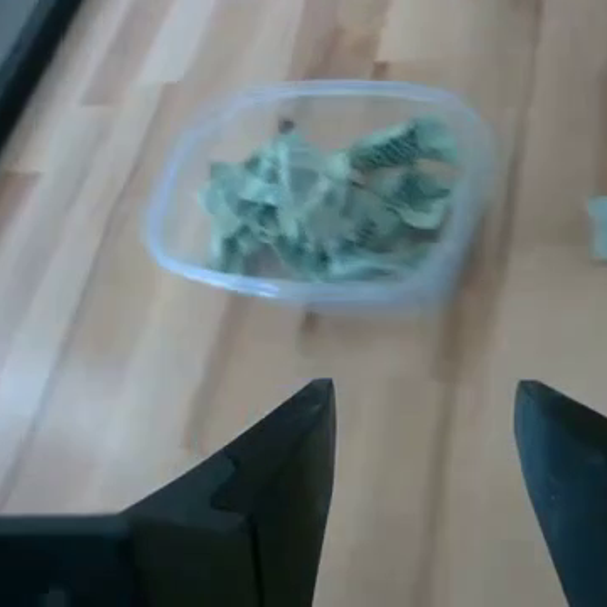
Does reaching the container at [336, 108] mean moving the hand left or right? left
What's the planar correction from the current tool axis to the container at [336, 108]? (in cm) 3.3 left, then 5.6 up
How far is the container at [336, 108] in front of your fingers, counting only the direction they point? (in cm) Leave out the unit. 21.6
